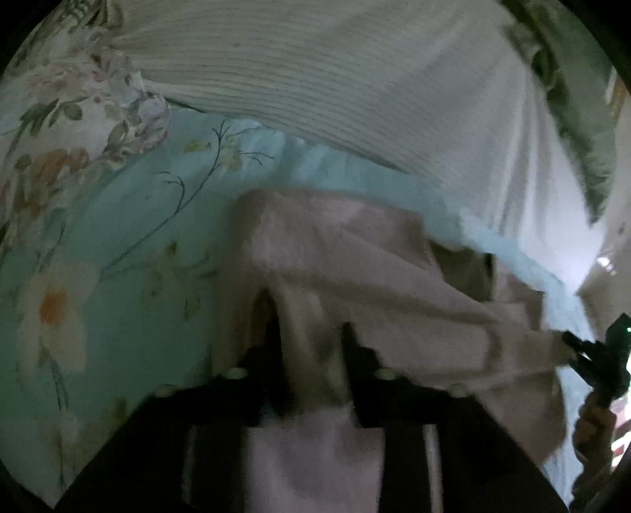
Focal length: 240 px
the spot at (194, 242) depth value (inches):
6
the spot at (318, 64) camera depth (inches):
8
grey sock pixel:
grey sock not visible
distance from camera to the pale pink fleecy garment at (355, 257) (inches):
7
